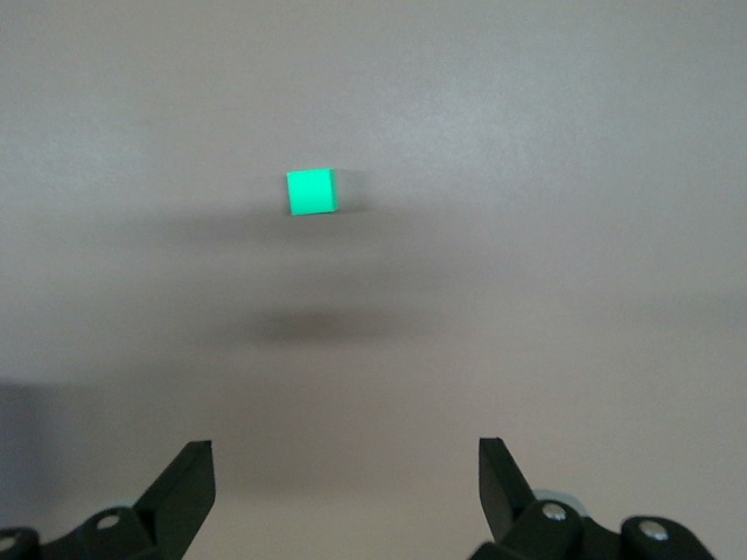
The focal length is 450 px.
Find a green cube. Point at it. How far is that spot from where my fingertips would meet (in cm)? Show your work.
Where the fingertips would meet: pixel (346, 446), depth ≈ 16.4 cm
Green cube: pixel (312, 189), depth ≈ 36.7 cm
Forward = object depth - fingertip depth = 36.7 - 16.4 = 20.3 cm
Right of the fingertips ≈ -4.1 cm
Down from the fingertips ≈ -13.5 cm
Total distance = √(forward² + right² + down²) = √(20.3² + (-4.1)² + (-13.5)²) = 24.7 cm
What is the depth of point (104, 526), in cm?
10.1
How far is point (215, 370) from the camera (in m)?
0.447
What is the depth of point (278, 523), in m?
0.489
